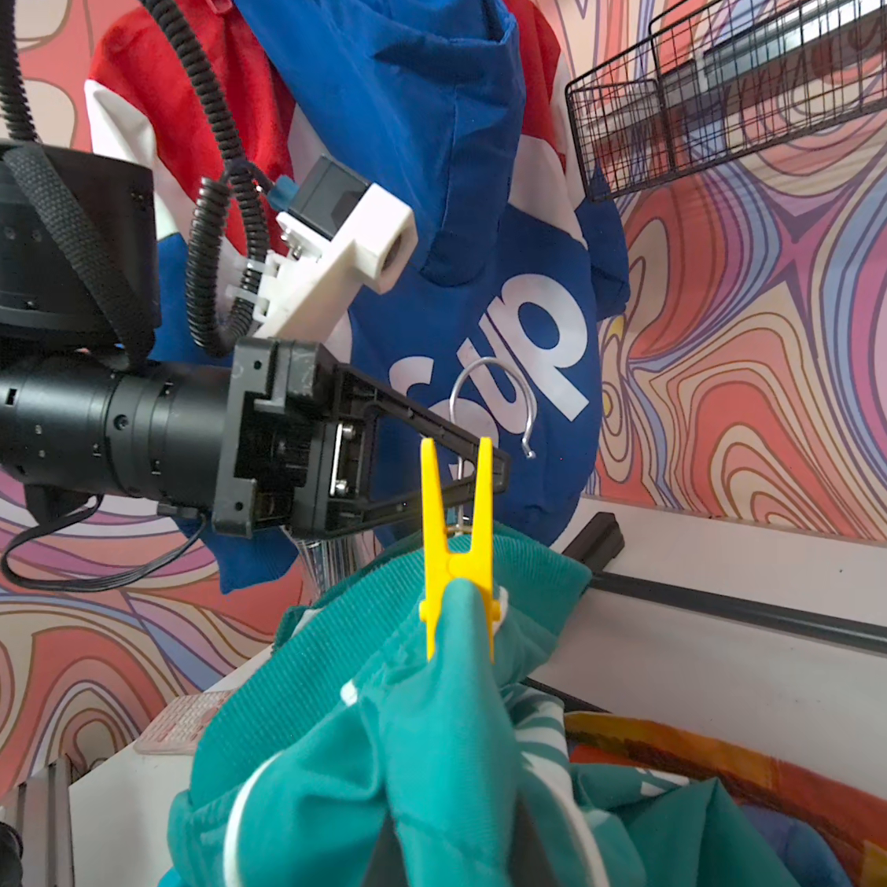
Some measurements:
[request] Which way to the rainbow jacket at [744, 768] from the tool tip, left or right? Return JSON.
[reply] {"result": "right"}
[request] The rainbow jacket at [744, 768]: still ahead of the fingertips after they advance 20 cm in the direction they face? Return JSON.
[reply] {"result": false}
